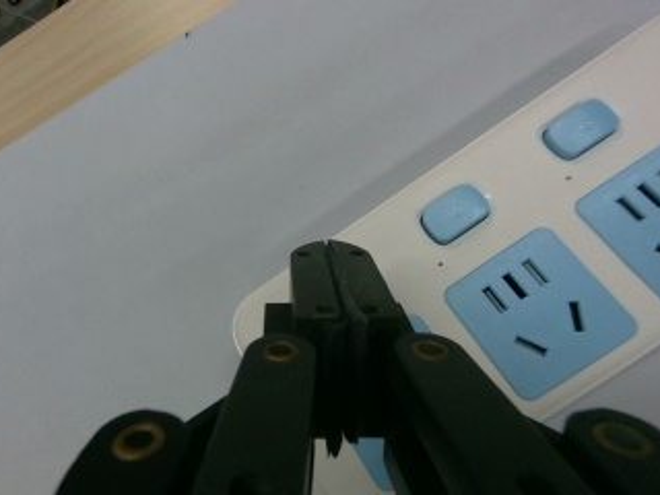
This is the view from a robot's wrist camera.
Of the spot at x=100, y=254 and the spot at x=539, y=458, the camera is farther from the spot at x=100, y=254.
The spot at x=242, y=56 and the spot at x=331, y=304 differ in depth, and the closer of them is the spot at x=331, y=304.
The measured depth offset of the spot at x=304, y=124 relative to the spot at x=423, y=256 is 55 millimeters.
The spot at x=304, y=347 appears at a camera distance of 72 millimeters.
